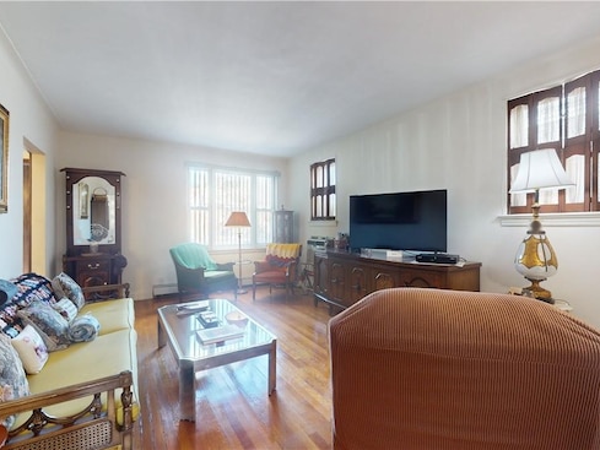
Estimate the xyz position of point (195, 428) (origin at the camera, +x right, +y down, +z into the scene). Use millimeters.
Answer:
(-615, 1211, 1742)

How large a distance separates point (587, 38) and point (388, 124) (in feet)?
6.24

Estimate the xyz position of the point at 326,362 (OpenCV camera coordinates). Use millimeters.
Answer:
(242, 1207, 2550)

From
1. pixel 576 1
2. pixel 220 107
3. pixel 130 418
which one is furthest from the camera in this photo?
pixel 220 107

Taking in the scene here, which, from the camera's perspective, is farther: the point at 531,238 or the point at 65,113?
the point at 65,113

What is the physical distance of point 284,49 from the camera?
2.21 m

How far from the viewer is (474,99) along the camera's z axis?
2807 millimetres

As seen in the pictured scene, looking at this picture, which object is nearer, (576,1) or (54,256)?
(576,1)

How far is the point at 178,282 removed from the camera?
4.30m

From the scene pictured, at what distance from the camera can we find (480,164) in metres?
2.78

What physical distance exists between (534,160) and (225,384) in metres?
2.81

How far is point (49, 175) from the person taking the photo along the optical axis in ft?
12.0

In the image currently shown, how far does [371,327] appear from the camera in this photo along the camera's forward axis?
26.9 inches

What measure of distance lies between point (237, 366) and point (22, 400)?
157cm

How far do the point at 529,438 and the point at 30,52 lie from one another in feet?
11.7

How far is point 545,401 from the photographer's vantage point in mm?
597

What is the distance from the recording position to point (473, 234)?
2.88m

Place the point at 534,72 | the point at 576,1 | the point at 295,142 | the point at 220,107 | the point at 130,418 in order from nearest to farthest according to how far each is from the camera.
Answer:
the point at 130,418 → the point at 576,1 → the point at 534,72 → the point at 220,107 → the point at 295,142

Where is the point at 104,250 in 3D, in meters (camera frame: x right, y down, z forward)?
(-2.70, 0.36, 4.10)

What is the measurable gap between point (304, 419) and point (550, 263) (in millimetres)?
1977

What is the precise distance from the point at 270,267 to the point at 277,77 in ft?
9.95

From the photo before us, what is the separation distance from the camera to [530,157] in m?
2.08

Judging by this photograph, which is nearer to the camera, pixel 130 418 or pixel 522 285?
pixel 130 418
